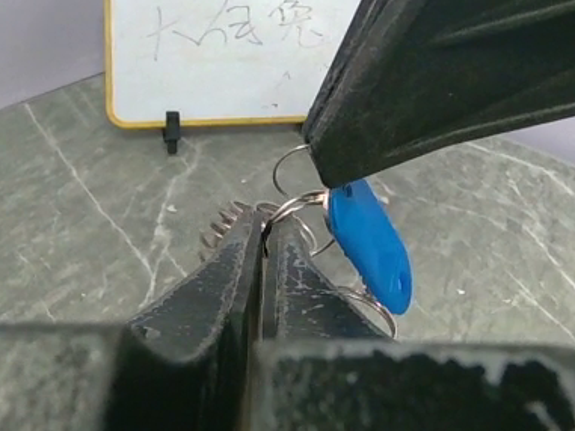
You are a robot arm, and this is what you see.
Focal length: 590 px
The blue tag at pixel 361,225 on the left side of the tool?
no
